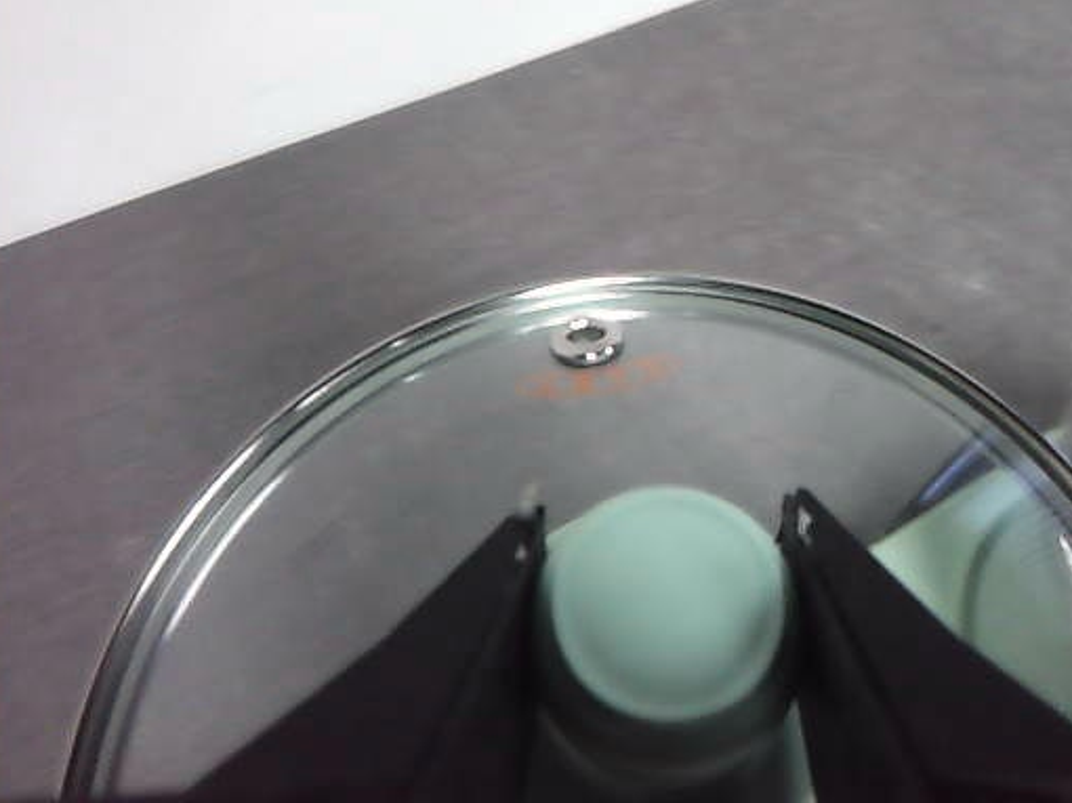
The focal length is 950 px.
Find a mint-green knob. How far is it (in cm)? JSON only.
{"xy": [665, 587], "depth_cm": 10.3}
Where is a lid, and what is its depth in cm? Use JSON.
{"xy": [568, 394], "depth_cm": 16.4}
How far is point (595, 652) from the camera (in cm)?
9.8
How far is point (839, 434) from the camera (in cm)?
16.4
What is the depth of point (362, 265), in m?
0.490
